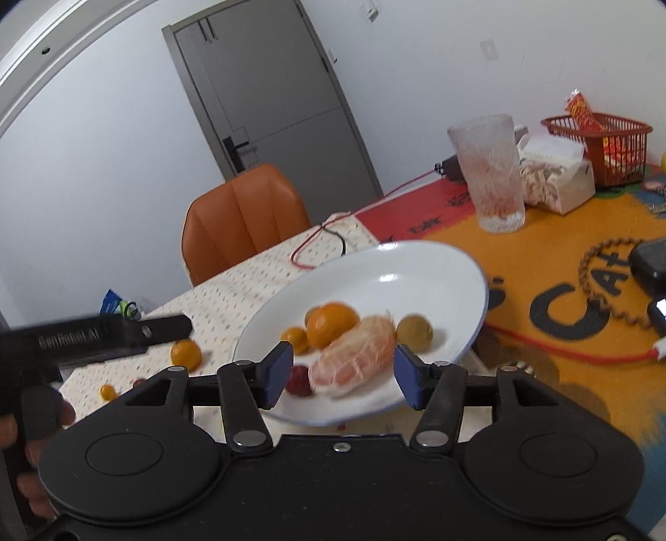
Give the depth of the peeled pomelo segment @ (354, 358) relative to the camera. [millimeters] 206mm or so.
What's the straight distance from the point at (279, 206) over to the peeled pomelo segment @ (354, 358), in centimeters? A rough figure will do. Around 89cm.
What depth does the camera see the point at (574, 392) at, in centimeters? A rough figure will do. Maybe 14cm.
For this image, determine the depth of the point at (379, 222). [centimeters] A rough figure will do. Somewhere near 51cm.
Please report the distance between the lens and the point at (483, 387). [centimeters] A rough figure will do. Roughly 8cm from the viewpoint.
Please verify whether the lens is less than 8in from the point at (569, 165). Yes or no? no
